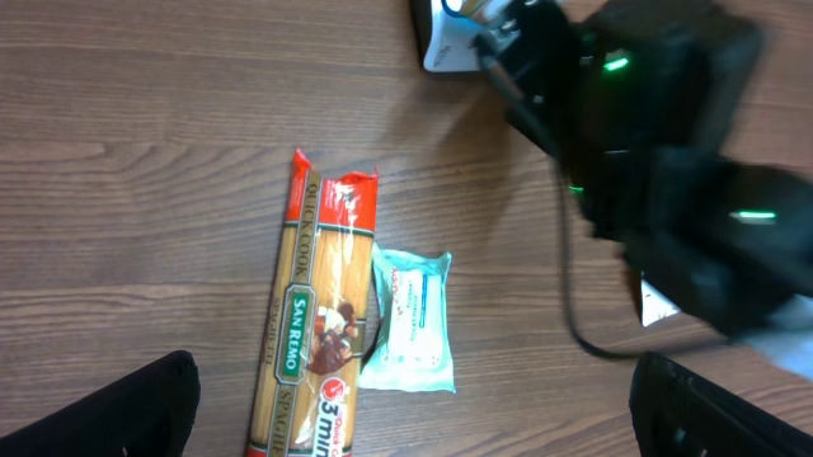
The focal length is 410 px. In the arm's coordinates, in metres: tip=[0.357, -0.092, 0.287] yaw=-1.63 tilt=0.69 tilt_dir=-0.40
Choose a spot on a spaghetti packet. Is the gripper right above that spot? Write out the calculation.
Spaghetti packet: at (302, 417)
Going straight down, the gripper lands at: (321, 324)
Offset right in the image ≈ -0.011 m
Offset up in the image ≈ -0.072 m
Image right, in the arm's axes = (cos(yaw), sin(yaw)) = (cos(-1.63), sin(-1.63)) = (-0.059, -0.998)
Image up, in the arm's axes = (-sin(yaw), cos(yaw)) = (0.998, -0.059)
Move = offset right * image right + offset up * image up = -0.011 * (-0.059, -0.998) + (-0.072) * (0.998, -0.059) = (-0.071, 0.015) m
Target = tip + move = (0.357, -0.092) + (-0.071, 0.015) = (0.286, -0.077) m
Distance to move = sqrt((-0.071)^2 + 0.015^2) = 0.073 m
Lined up (within 0.02 m)? 0.073 >= 0.02, so no
